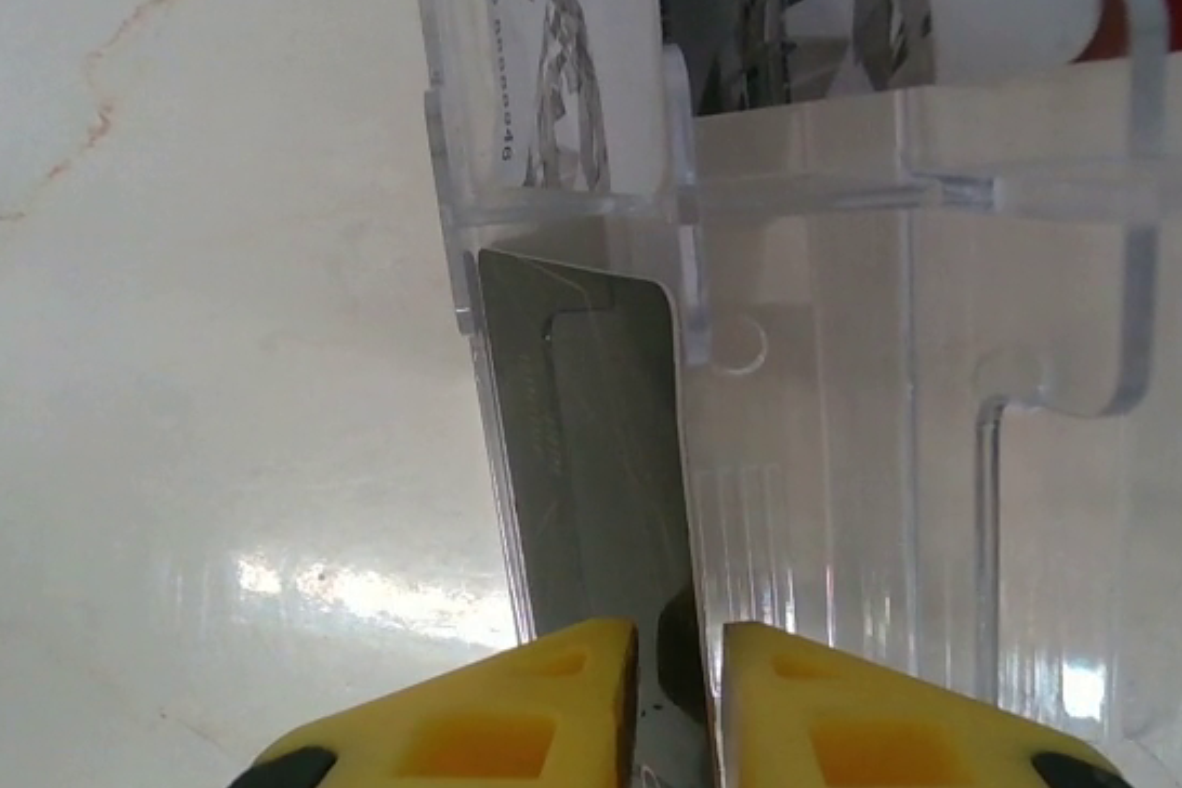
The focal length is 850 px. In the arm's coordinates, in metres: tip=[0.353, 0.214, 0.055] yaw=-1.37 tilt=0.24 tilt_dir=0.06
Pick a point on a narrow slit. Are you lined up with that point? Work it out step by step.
Narrow slit: pixel (678, 680)
Spot straight below the gripper: (681, 659)
Offset right in the image ~ 0.000 m
Offset up in the image ~ 0.000 m
Image right, in the arm's axes = (cos(yaw), sin(yaw)) = (cos(-1.37), sin(-1.37)) = (0.199, -0.980)
Image up, in the arm's axes = (-sin(yaw), cos(yaw)) = (0.980, 0.199)
Move = offset right * image right + offset up * image up = 0.000 * (0.199, -0.980) + 0.000 * (0.980, 0.199) = (0.000, 0.000) m
New position = tip + move = (0.353, 0.214) + (0.000, 0.000) = (0.353, 0.214) m
Length of the move = sqrt(0.000**2 + 0.000**2) = 0.000 m
Lined up (within 0.02 m)? 0.000 < 0.02, so yes
